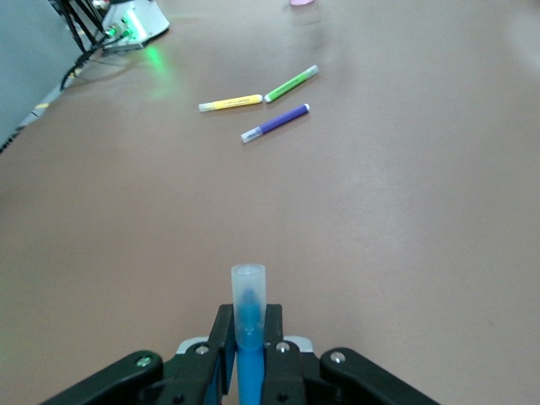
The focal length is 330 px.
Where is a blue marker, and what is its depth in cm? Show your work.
Position in the image: (299, 111)
Opposite edges: (242, 139), (309, 106)
Span in the image = √((309 − 242)² + (139 − 106)²) = 75 px
True span ≈ 13.1 cm
Distance from the camera = focal length × true span / span in the image = 330 × 13.1 / 75 = 57.6 cm
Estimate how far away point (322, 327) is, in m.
0.334
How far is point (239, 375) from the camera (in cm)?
15.4
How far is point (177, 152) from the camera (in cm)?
59.3
